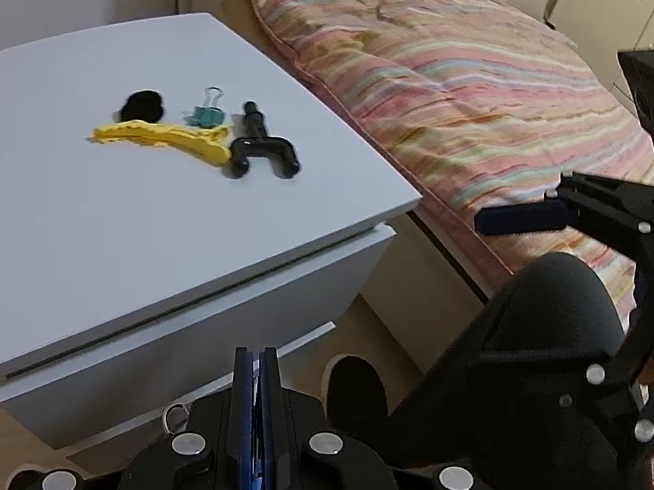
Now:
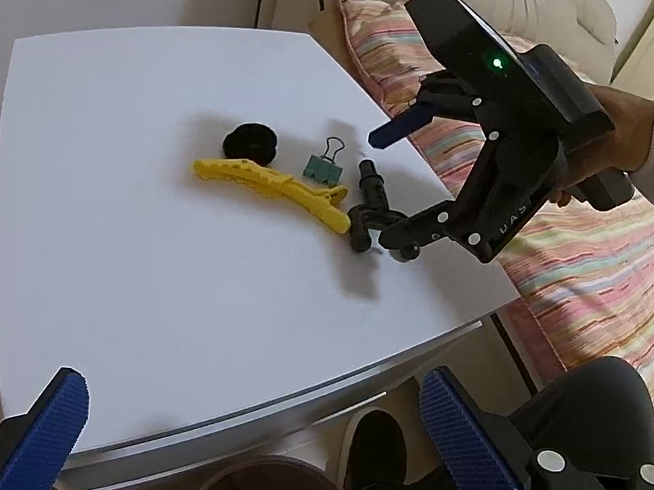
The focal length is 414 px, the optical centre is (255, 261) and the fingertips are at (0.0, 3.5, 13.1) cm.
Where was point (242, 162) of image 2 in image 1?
[133, 122]
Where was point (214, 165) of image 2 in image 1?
[110, 130]
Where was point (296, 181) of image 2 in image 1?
[179, 129]
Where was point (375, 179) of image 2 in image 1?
[255, 115]
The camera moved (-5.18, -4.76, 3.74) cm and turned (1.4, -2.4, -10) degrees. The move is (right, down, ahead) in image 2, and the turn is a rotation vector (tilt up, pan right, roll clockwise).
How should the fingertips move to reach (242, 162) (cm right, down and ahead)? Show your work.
Same point in image 1: (133, 122)
Lens distortion: too large to triangulate
Estimated depth ≈ 26.3 cm
Right of the camera = (x - centre x) · depth / focal length = (242 - 255) · 26.3 / 414 = -0.8 cm
Down from the camera = (y - centre y) · depth / focal length = (162 - 261) · 26.3 / 414 = -6.3 cm
Offset = (right, down, depth) - fingertips = (-0.8, -6.3, 26.3) - (0.0, 3.5, 13.1) = (-0.8, -9.8, 13.2) cm
Between the fingers? no
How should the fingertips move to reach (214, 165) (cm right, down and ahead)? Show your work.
Same point in image 1: (110, 130)
Lens distortion: too large to triangulate
Estimated depth ≈ 25.9 cm
Right of the camera = (x - centre x) · depth / focal length = (214 - 255) · 25.9 / 414 = -2.6 cm
Down from the camera = (y - centre y) · depth / focal length = (165 - 261) · 25.9 / 414 = -6.0 cm
Offset = (right, down, depth) - fingertips = (-2.6, -6.0, 25.9) - (0.0, 3.5, 13.1) = (-2.6, -9.5, 12.8) cm
Between the fingers? no
